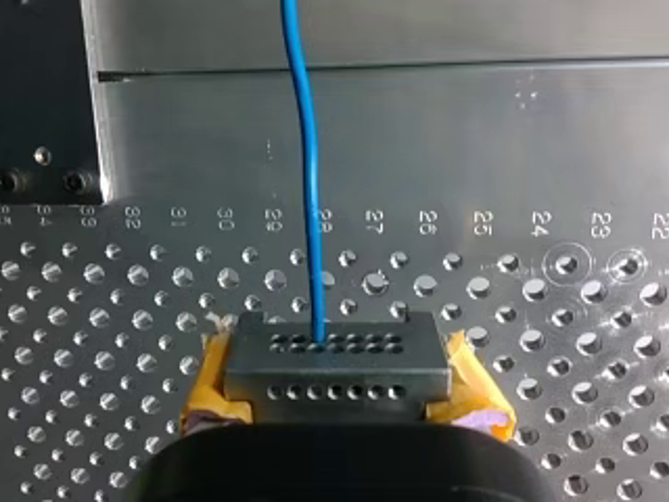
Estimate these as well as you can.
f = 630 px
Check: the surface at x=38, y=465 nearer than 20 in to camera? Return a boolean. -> True
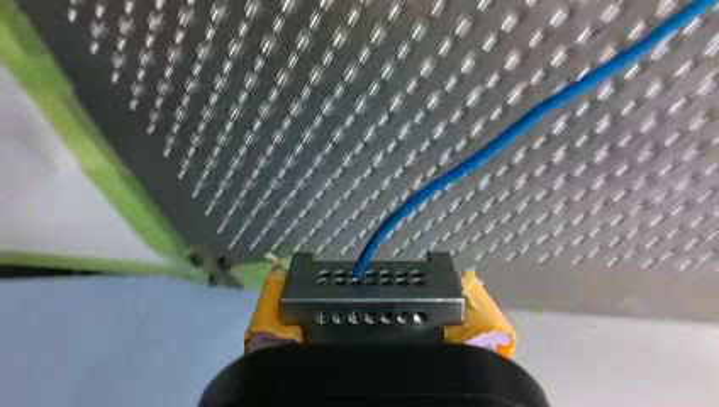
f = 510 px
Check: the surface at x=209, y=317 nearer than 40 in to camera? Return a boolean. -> True
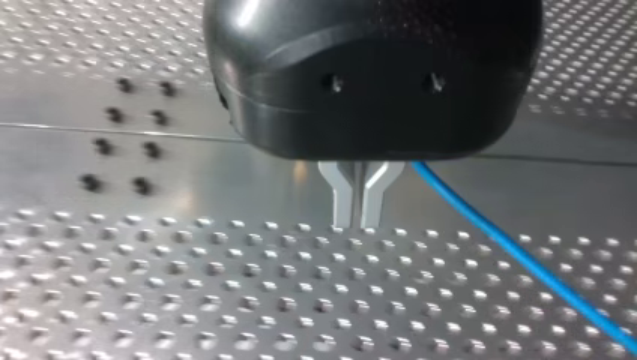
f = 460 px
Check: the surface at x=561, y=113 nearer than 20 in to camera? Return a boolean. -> True
